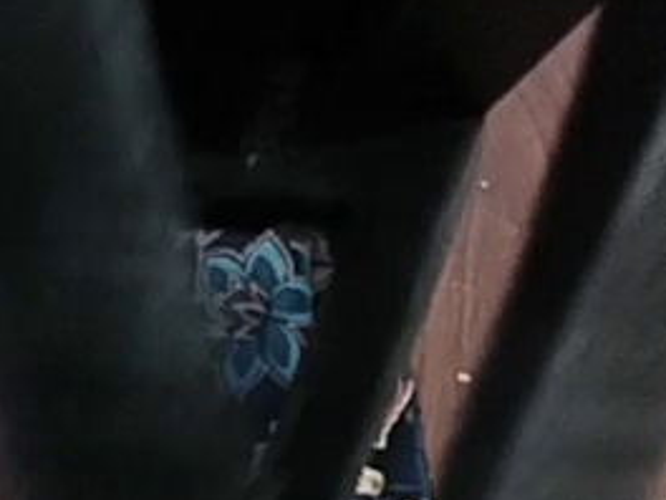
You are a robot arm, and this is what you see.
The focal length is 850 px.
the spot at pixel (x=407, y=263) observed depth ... 0.094m
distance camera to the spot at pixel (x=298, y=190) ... 0.093m
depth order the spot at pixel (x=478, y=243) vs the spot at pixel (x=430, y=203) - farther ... the spot at pixel (x=478, y=243)
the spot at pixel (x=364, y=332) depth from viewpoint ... 0.091m
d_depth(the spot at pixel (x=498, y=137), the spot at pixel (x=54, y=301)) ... 0.202m
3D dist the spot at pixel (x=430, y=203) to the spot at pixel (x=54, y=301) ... 0.065m
